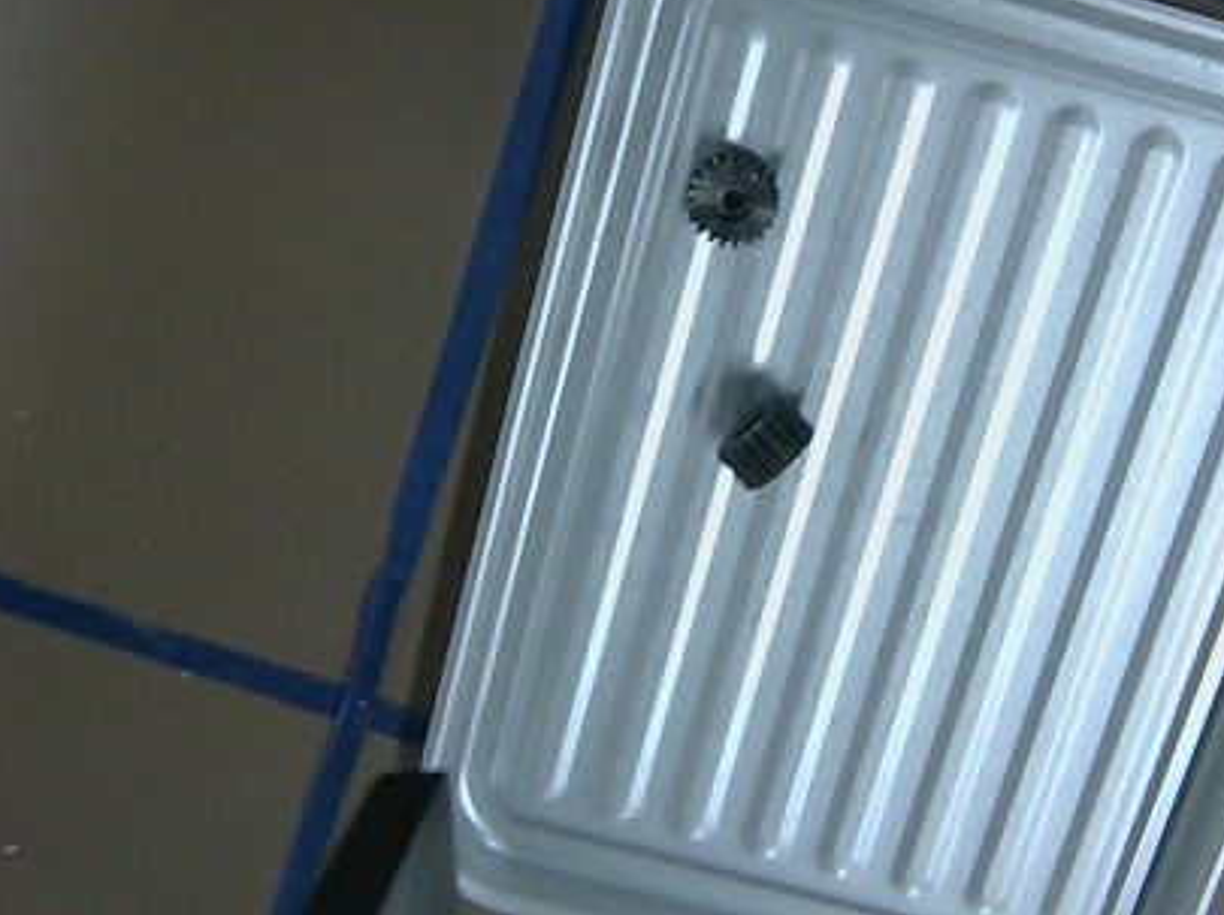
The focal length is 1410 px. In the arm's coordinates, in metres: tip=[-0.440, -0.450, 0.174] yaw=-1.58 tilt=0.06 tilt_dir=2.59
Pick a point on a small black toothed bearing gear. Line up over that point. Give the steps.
Small black toothed bearing gear: pixel (772, 439)
Going straight down, the gripper lands at: (840, 409)
Gap right in the image ≈ -0.017 m
Gap up in the image ≈ -0.003 m
Image right, in the arm's axes = (cos(yaw), sin(yaw)) = (cos(-1.58), sin(-1.58)) = (-0.009, -1.000)
Image up, in the arm's axes = (-sin(yaw), cos(yaw)) = (1.000, -0.009)
Move = gap right × image right + gap up × image up = -0.017 × (-0.009, -1.000) + (-0.003) × (1.000, -0.009) = (-0.003, 0.017) m
New position = tip + move = (-0.440, -0.450) + (-0.003, 0.017) = (-0.443, -0.433) m
Distance to move = √((-0.003)² + 0.017²) = 0.017 m
Lined up before the move (within 0.02 m)? 0.017 < 0.02, so yes
